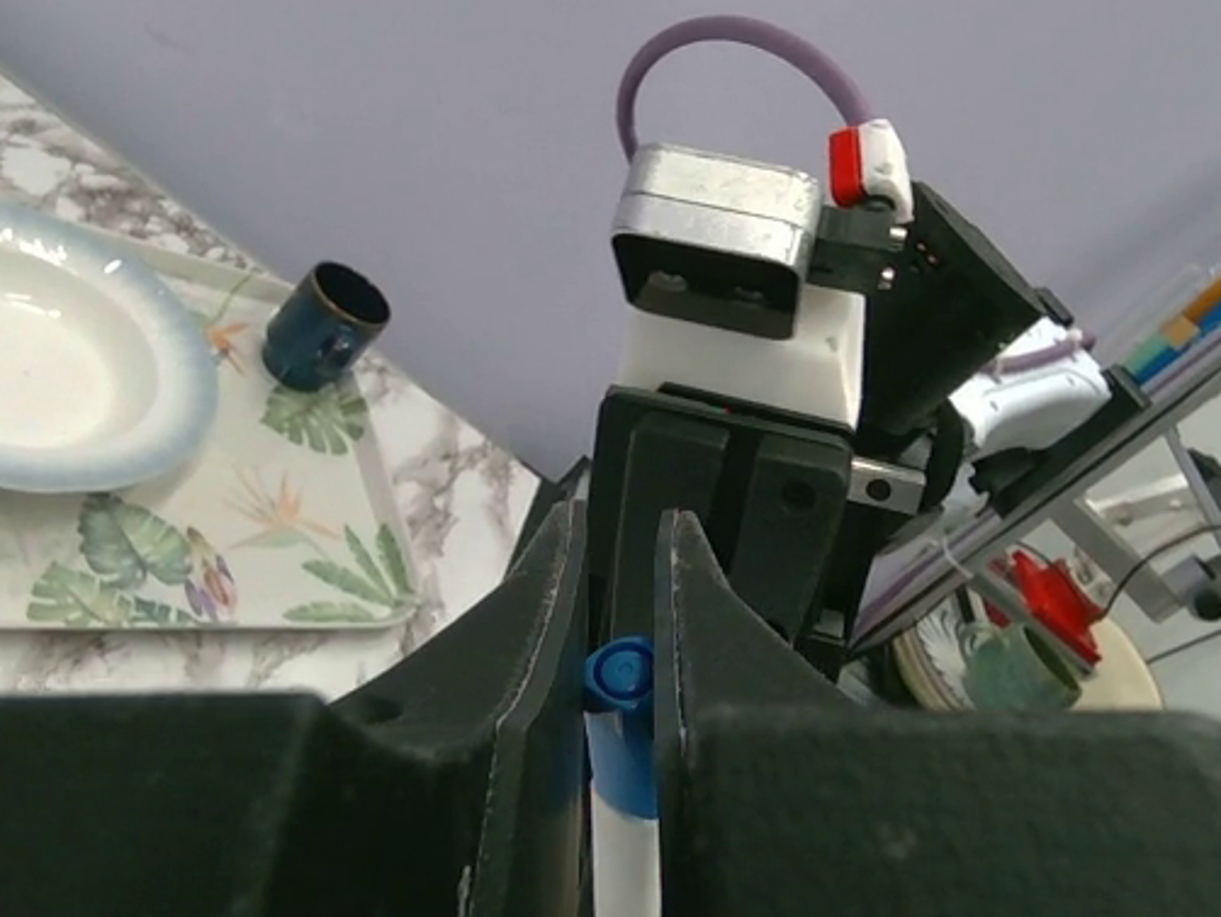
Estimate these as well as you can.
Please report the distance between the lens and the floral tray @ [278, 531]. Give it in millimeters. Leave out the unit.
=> 590
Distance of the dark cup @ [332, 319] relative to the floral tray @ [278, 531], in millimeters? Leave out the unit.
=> 148
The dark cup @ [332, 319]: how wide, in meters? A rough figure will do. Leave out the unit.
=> 0.06
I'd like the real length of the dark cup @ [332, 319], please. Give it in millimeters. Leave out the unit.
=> 95
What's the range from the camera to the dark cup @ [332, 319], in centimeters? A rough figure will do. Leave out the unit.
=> 65
